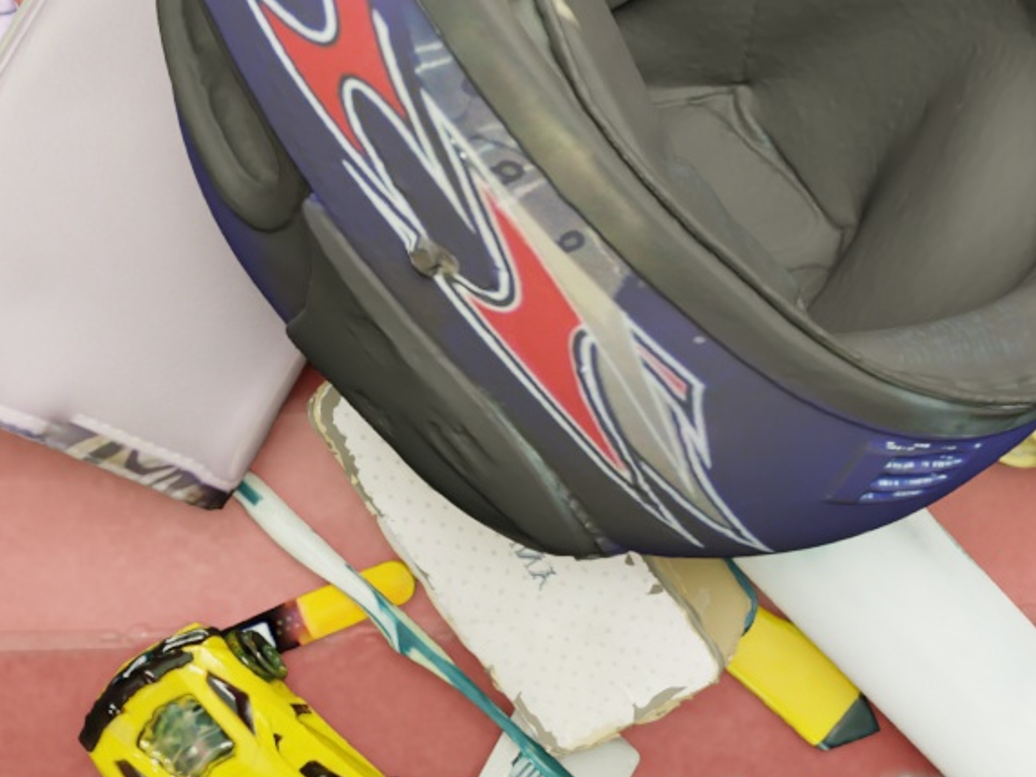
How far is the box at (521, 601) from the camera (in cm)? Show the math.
Opposite edges: (308, 414), (750, 610)
Actual size ≈ 17.8 cm
Size in the image = √((750 - 308)² + (610 - 414)²) = 484 px
Focal length ≈ 1660 px
Depth = focal length · actual size / size in the image = 1660 · 17.8 / 484 = 61.0 cm
